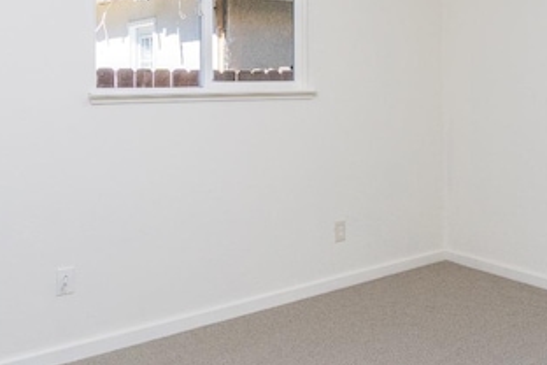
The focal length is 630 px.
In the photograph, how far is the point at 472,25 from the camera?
3.78 metres

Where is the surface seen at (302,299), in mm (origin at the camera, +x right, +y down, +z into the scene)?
(166, 627, 3517)

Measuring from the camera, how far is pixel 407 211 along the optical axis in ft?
13.0

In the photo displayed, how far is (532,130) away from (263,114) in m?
1.56

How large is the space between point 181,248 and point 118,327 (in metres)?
0.44

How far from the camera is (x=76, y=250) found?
9.32 ft

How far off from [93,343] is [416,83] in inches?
92.5

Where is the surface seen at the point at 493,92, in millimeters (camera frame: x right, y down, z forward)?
(1342, -548, 3701)

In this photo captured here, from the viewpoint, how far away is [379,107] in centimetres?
374

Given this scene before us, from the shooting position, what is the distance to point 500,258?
382 cm

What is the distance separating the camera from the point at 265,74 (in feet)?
11.0

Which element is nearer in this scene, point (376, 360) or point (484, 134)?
point (376, 360)

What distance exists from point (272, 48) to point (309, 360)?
160 cm

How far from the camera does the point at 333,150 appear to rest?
358cm

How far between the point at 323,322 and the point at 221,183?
85cm

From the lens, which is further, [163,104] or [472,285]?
[472,285]

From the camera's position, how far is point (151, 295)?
3059mm

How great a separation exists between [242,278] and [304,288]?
1.28ft

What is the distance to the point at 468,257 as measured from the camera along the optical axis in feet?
13.2

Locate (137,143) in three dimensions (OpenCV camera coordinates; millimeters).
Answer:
(-610, -186, 2936)
